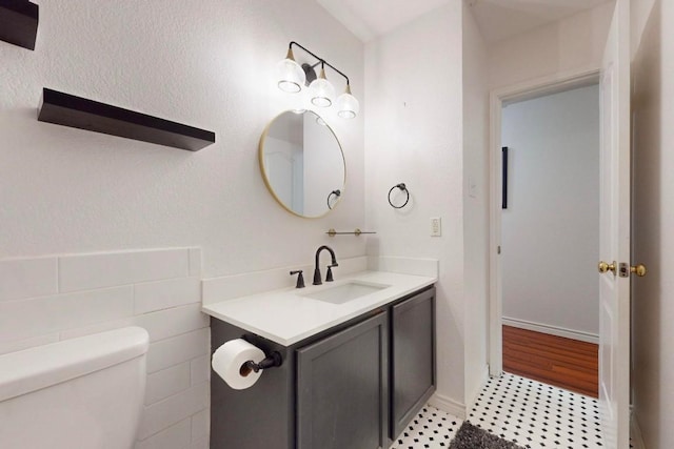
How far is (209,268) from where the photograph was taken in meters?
1.22

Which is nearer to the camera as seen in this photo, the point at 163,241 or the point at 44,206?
the point at 44,206

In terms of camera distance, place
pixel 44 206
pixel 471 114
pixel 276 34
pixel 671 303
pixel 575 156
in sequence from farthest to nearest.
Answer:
pixel 575 156 > pixel 471 114 > pixel 276 34 > pixel 671 303 > pixel 44 206

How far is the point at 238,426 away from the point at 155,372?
376mm

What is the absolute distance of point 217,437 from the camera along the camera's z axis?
1.20 metres

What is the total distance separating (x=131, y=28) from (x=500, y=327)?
2746 millimetres

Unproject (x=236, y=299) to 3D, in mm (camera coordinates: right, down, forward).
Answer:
(-461, 343, 1301)

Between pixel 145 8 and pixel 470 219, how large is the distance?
1.90 m

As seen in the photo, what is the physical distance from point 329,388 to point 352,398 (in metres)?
0.17

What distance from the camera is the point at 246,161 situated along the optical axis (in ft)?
4.50

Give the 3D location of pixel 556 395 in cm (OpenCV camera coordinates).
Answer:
(144, 113, 187)

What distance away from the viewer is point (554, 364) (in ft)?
7.52

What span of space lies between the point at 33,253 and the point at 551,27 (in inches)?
118

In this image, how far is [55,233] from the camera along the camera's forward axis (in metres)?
0.88

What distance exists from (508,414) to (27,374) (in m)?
2.17

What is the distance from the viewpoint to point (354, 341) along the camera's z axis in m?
1.13

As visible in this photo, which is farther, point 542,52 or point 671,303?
point 542,52

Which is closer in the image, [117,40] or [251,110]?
[117,40]

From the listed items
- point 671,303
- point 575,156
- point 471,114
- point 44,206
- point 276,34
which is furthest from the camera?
point 575,156

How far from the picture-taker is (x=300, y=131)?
1643mm

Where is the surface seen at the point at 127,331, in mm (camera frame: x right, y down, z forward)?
(-703, 361, 955)

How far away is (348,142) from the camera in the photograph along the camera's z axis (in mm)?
2004

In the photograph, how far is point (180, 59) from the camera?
116 centimetres
